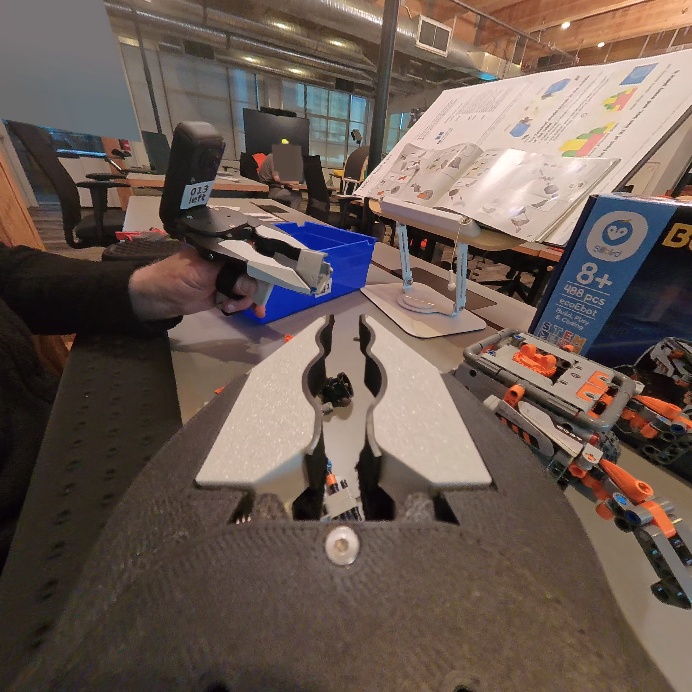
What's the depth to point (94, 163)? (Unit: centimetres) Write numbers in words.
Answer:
Four hundred thirty-four centimetres
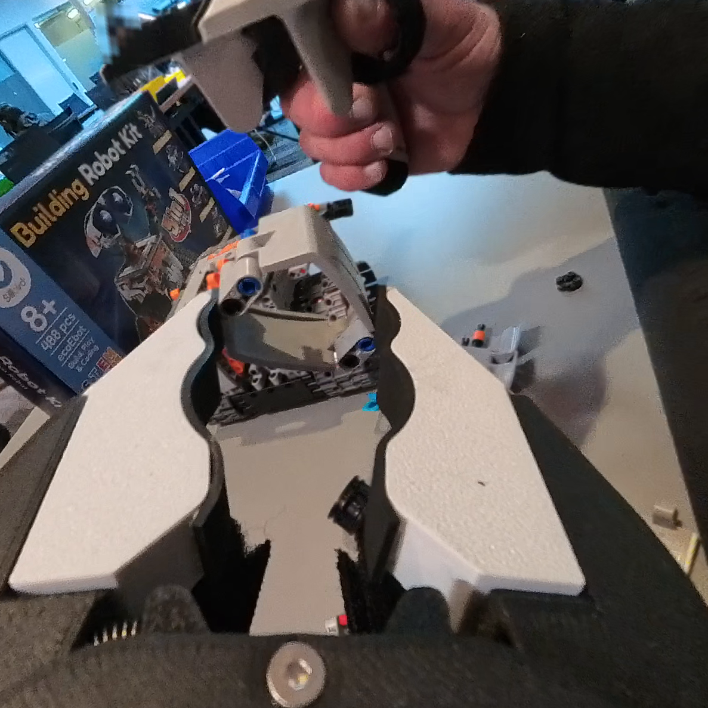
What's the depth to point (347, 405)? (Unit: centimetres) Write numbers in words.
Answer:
Thirty-seven centimetres
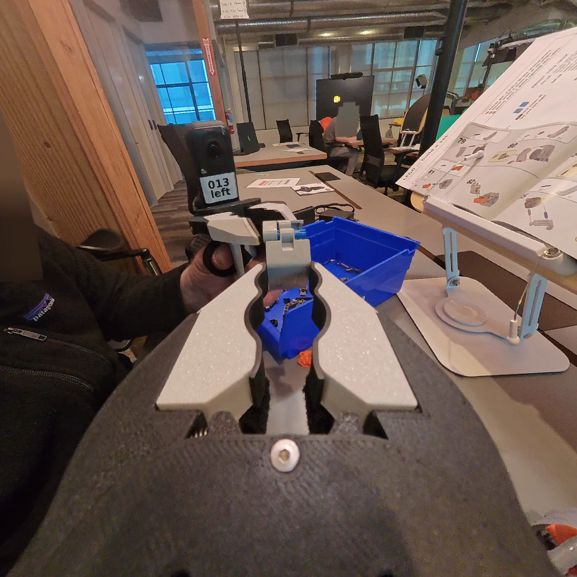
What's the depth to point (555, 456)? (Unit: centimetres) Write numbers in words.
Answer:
Twenty-four centimetres
